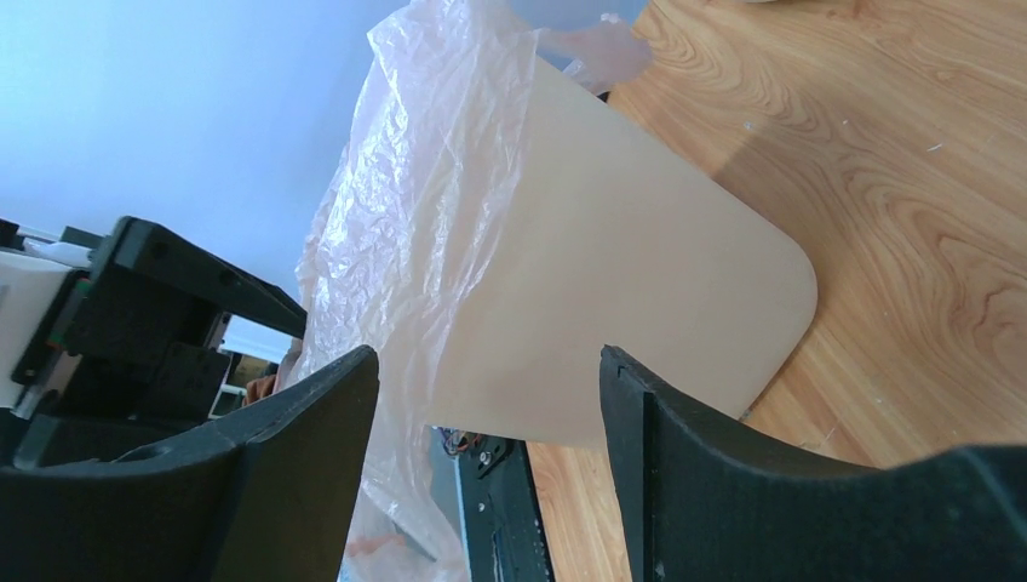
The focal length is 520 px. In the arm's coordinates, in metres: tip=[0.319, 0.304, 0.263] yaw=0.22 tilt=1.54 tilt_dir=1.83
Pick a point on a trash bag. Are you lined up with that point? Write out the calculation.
Trash bag: pixel (447, 85)
Spot straight below the gripper: (876, 500)
Gap right in the picture ≈ 0.000 m
Gap up in the picture ≈ 0.115 m
Picture right, in the arm's axes = (cos(yaw), sin(yaw)) = (cos(0.22), sin(0.22)) = (0.976, 0.218)
Picture up, in the arm's axes = (-sin(yaw), cos(yaw)) = (-0.218, 0.976)
Move = gap right * picture right + gap up * picture up = 0.000 * (0.976, 0.218) + 0.115 * (-0.218, 0.976) = (-0.025, 0.112) m
New position = tip + move = (0.319, 0.304) + (-0.025, 0.112) = (0.294, 0.416) m
Distance to move = sqrt((-0.025)^2 + 0.112^2) = 0.115 m
Lined up (within 0.02 m)? 0.115 >= 0.02, so no
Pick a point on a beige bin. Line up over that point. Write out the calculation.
Beige bin: pixel (643, 266)
Spot straight below the gripper: (876, 500)
Gap right in the picture ≈ -0.011 m
Gap up in the picture ≈ 0.091 m
Picture right, in the arm's axes = (cos(yaw), sin(yaw)) = (cos(0.22), sin(0.22)) = (0.976, 0.218)
Picture up, in the arm's axes = (-sin(yaw), cos(yaw)) = (-0.218, 0.976)
Move = gap right * picture right + gap up * picture up = -0.011 * (0.976, 0.218) + 0.091 * (-0.218, 0.976) = (-0.031, 0.086) m
New position = tip + move = (0.319, 0.304) + (-0.031, 0.086) = (0.288, 0.390) m
Distance to move = sqrt((-0.031)^2 + 0.086^2) = 0.091 m
Lined up to begin with (within 0.02 m)? 0.091 >= 0.02, so no
